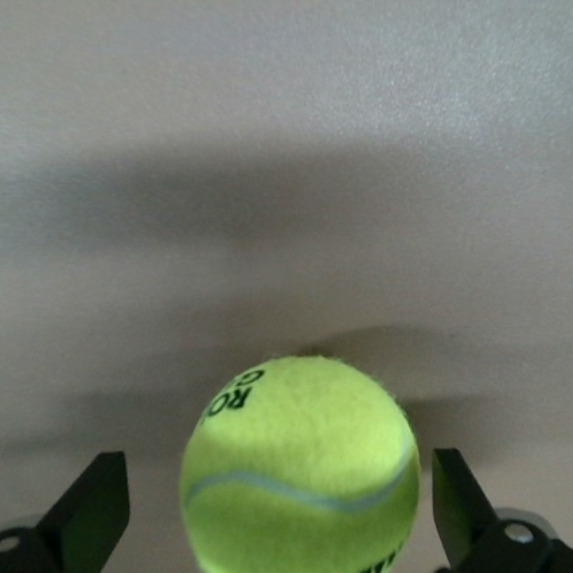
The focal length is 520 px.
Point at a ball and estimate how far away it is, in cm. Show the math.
Location: (301, 464)
Endpoints: (180, 476), (418, 476)
Apparent size = 418 − 180 = 238 px
Actual size ≈ 6.3 cm
Distance = focal length × actual size ÷ apparent size = 520 × 6.3 ÷ 238 = 13.8 cm
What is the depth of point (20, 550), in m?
0.103
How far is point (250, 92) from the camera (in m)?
0.152
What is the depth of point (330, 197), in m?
0.159
